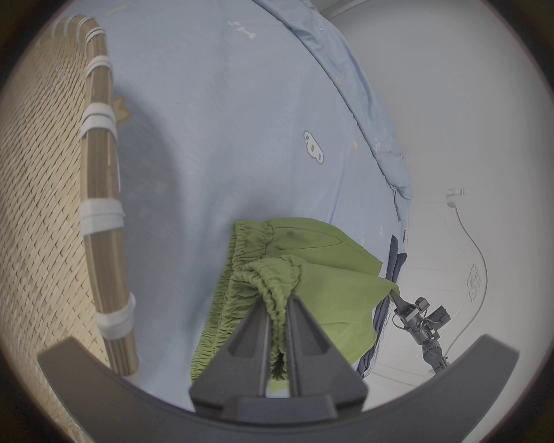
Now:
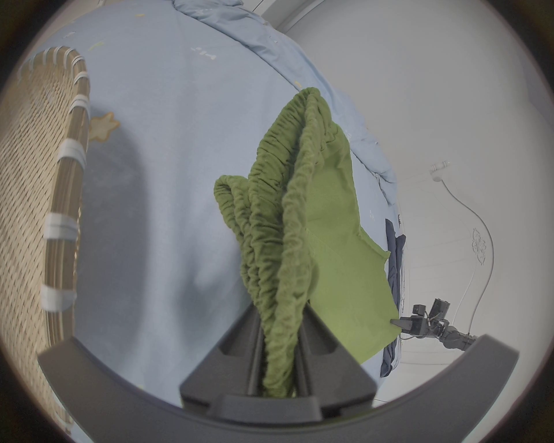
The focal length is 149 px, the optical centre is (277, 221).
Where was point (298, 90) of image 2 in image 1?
[337, 87]
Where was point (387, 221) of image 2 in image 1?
[393, 237]
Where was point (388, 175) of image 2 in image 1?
[406, 191]
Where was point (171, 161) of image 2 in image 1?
[191, 164]
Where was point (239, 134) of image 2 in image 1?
[271, 135]
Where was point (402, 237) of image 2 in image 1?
[404, 255]
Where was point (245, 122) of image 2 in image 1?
[279, 120]
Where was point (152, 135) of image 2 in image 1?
[169, 128]
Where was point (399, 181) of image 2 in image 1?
[413, 197]
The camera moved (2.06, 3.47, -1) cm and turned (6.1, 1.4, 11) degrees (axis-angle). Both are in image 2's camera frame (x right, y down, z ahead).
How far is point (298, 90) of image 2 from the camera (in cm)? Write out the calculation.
Match in image 1: (337, 87)
Lens distortion: too large to triangulate
Estimated depth ≈ 33.4 cm
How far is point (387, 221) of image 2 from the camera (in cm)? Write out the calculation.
Match in image 1: (393, 237)
Lens distortion: too large to triangulate
Estimated depth ≈ 58.2 cm
